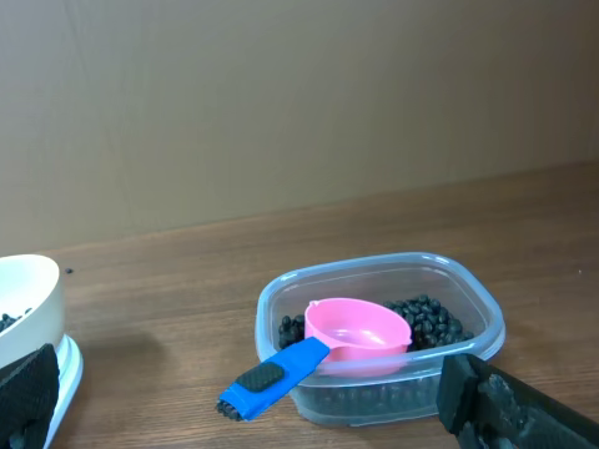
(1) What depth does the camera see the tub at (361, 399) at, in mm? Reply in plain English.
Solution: The distance between the lens and the tub at (361, 399) is 260 millimeters.
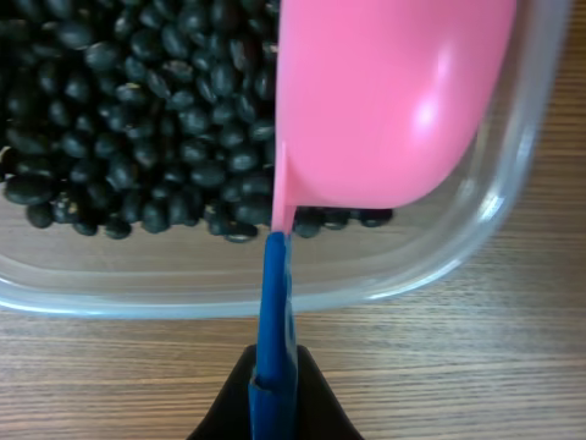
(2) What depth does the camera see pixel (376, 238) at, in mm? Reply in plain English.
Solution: The distance between the lens and pixel (376, 238) is 190 millimeters.
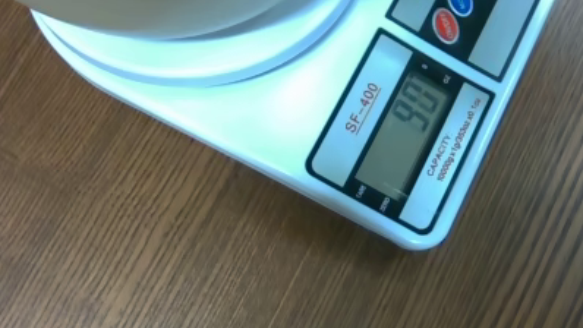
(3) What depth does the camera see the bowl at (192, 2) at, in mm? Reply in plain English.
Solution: The distance between the lens and the bowl at (192, 2) is 131 millimeters.
